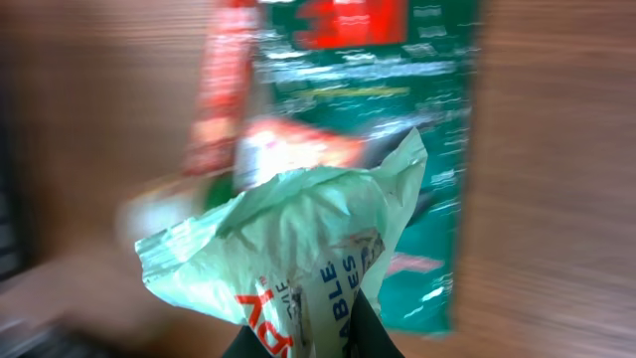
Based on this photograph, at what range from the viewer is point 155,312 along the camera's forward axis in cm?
33.5

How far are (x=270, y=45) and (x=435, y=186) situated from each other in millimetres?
148

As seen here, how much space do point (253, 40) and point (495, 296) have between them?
0.804 ft

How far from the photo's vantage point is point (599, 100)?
175 millimetres

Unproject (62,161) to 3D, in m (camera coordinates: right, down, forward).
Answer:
(-0.258, -0.017, 0.325)

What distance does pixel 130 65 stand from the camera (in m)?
0.270

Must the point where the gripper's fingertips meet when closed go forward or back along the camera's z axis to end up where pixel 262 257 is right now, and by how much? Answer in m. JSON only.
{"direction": "back", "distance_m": 0.025}

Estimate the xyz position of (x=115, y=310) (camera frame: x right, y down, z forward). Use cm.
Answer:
(-22.3, 14.8, 35.7)

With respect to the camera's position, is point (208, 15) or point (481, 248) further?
point (208, 15)

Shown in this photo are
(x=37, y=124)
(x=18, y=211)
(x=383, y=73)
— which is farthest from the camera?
(x=18, y=211)

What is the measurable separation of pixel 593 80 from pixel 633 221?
0.277 ft

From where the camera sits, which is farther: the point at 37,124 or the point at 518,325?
the point at 37,124

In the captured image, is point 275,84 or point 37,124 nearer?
point 275,84

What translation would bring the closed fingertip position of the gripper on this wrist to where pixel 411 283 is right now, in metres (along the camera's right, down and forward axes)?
(0.070, 0.042, 0.137)

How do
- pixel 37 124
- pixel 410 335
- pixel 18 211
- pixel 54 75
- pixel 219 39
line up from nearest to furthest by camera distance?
pixel 219 39, pixel 410 335, pixel 54 75, pixel 37 124, pixel 18 211

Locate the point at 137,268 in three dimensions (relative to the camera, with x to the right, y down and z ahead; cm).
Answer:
(-18.1, 9.2, 32.6)

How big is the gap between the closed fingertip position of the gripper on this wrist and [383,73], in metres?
0.153

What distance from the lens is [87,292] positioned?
365mm

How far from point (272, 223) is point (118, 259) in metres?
0.333

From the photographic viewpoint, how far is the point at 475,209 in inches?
8.24

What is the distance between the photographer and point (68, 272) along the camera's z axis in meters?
0.369

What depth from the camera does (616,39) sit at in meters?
0.167

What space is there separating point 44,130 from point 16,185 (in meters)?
0.091

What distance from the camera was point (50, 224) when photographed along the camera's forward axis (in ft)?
1.173

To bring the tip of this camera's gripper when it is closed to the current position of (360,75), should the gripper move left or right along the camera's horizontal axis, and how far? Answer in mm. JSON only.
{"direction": "right", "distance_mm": 29}

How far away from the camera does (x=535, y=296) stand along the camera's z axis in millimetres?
210

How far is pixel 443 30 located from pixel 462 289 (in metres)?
0.171
